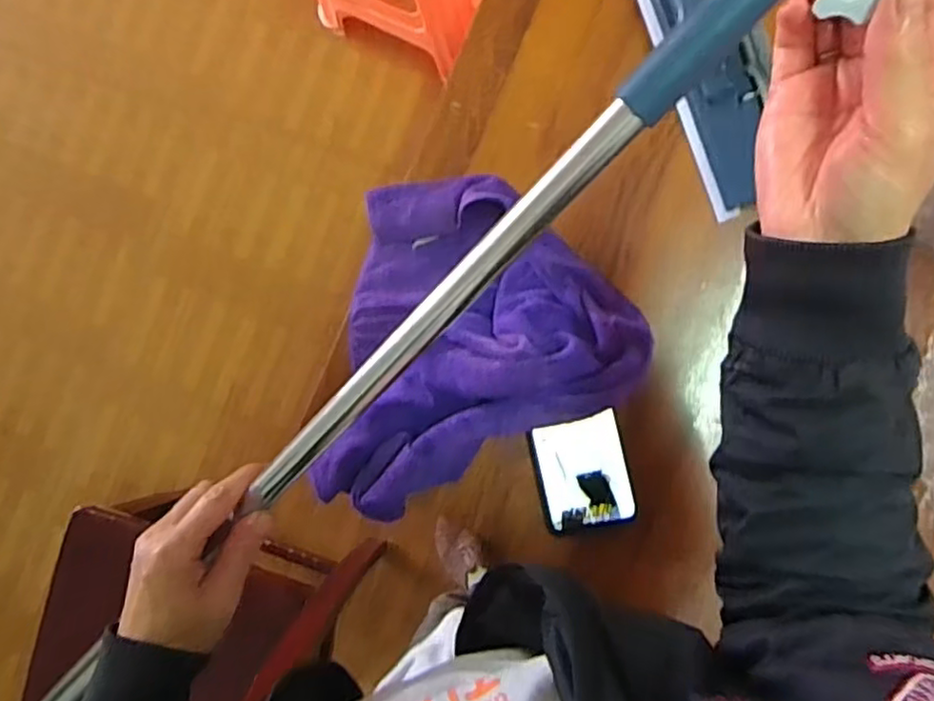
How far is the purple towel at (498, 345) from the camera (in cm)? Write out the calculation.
Opposite edges: (398, 183), (395, 521)
Real size ≈ 30.1 cm
Size in pixels = √((398 - 395)² + (521 - 183)²) = 338 px
Focal length ≈ 670 px
Distance = focal length × real size / size in pixels = 670 × 30.1 / 338 = 59.7 cm
